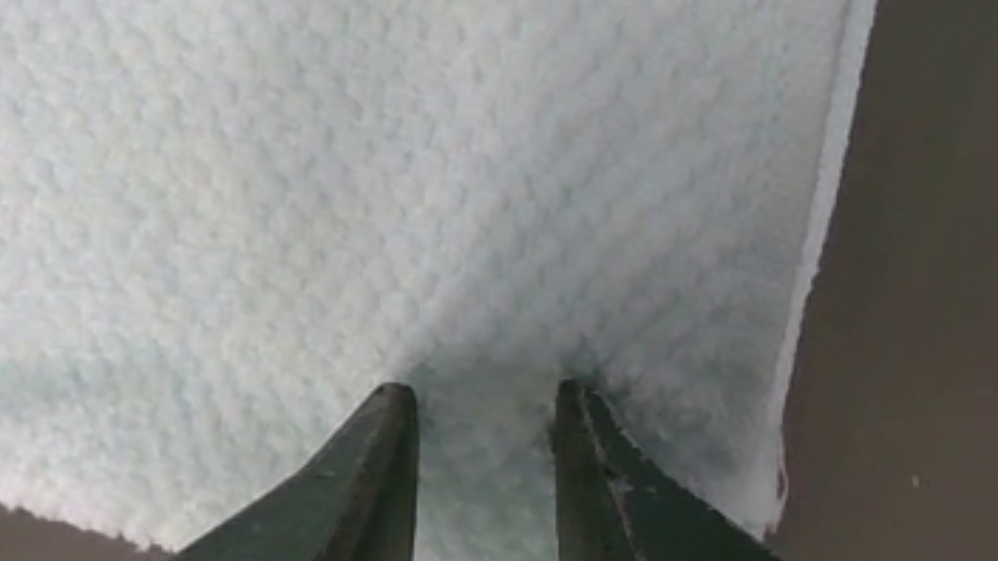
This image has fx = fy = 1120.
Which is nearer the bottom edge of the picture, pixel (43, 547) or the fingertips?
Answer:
Pixel (43, 547) is nearer the bottom of the picture than the fingertips.
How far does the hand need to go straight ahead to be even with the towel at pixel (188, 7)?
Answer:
About 3.8 centimetres, forward only.
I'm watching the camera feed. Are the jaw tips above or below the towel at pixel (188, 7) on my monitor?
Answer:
The jaw tips appear below the towel at pixel (188, 7) in the frame.
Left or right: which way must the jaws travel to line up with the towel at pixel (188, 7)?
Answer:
Should be left.
